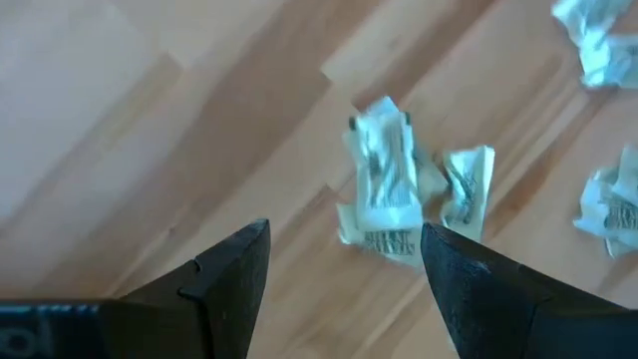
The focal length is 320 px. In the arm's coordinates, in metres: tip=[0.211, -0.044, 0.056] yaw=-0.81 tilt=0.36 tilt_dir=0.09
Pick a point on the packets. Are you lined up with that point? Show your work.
Packets: at (384, 189)
Where the gripper would land: (313, 210)
Gap right in the image ~ 0.038 m
Gap up in the image ~ 0.011 m
Image right, in the arm's axes = (cos(yaw), sin(yaw)) = (cos(-0.81), sin(-0.81)) = (0.689, -0.724)
Image up, in the arm's axes = (-sin(yaw), cos(yaw)) = (0.724, 0.689)
Move = gap right * image right + gap up * image up = 0.038 * (0.689, -0.724) + 0.011 * (0.724, 0.689) = (0.034, -0.020) m
Target = tip + move = (0.211, -0.044) + (0.034, -0.020) = (0.245, -0.064) m
Length of the move = sqrt(0.034**2 + (-0.020)**2) = 0.039 m
Lined up (within 0.02 m)? 0.039 >= 0.02, so no
